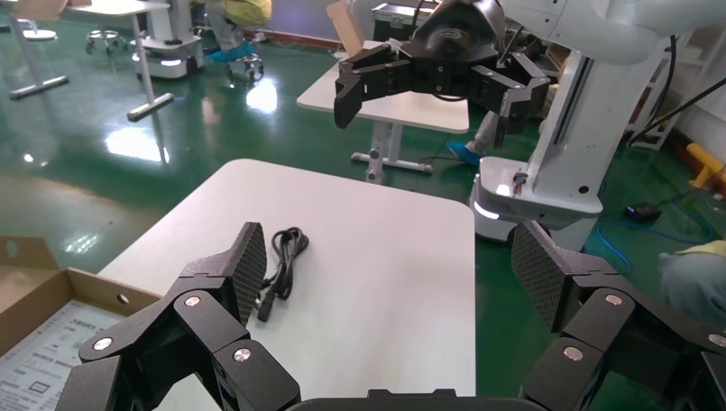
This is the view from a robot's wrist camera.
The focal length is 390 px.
The range from the camera to the spot at pixel column 289, row 114 is 10.8 feet.
The depth of the spot at pixel column 18, row 123 is 8.9 feet.
Relative to the camera, the spot at pixel column 218, row 16 sits at a depth of 11.7 feet.
The image puts the spot at pixel column 311, row 150 at a depth of 9.1 feet.
Relative to the camera, the spot at pixel column 711, row 152 sits at a depth of 10.2 feet.
The spot at pixel column 123, row 305 lies at roughly 1.8 feet from the camera.
